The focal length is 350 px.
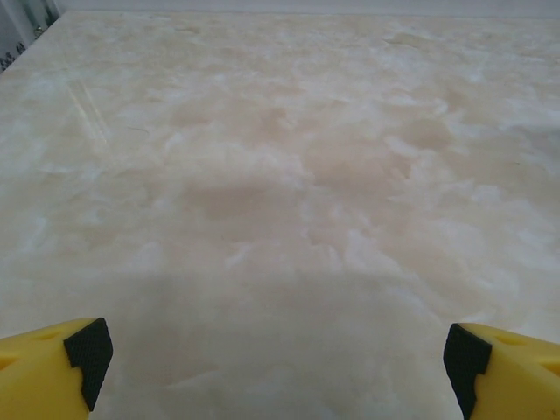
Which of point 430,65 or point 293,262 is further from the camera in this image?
point 430,65

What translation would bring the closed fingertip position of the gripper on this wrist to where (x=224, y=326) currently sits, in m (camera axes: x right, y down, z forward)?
(-0.024, 0.018, 0.064)

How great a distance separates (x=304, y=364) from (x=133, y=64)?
11.45 inches

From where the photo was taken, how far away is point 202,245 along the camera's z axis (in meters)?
0.19

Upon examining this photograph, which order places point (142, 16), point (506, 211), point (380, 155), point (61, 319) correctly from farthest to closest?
point (142, 16) > point (380, 155) > point (506, 211) > point (61, 319)

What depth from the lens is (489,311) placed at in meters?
0.16

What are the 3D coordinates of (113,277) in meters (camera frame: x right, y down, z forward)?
(-0.082, 0.033, 0.174)

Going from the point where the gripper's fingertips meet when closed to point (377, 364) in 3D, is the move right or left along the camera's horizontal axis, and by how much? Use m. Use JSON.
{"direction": "right", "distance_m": 0.044}

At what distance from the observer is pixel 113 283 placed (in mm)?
172

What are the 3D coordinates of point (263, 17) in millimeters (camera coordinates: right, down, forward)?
(-11, -209, 366)

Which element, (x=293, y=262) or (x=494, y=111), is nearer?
(x=293, y=262)

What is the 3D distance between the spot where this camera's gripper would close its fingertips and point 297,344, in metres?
0.07

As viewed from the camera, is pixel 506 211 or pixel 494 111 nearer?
pixel 506 211

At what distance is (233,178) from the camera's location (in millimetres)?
217

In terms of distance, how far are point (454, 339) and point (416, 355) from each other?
0.07 meters

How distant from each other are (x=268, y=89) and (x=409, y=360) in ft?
0.72

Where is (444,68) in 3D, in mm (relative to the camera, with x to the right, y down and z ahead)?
(150, -127, 299)

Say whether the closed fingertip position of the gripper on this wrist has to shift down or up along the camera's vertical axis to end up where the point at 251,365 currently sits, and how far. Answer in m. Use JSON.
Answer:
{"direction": "down", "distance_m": 0.031}

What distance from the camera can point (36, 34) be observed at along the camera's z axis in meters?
0.40

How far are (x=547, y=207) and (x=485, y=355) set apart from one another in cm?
17.2

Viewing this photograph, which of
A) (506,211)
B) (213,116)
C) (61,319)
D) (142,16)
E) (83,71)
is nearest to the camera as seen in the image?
(61,319)

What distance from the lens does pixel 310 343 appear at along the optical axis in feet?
0.50

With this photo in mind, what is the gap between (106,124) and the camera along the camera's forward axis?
25.3 cm

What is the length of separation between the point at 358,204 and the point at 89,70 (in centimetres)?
26.4

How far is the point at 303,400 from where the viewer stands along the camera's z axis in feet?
0.46

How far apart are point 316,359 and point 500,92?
0.866 ft

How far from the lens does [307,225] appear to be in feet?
0.64
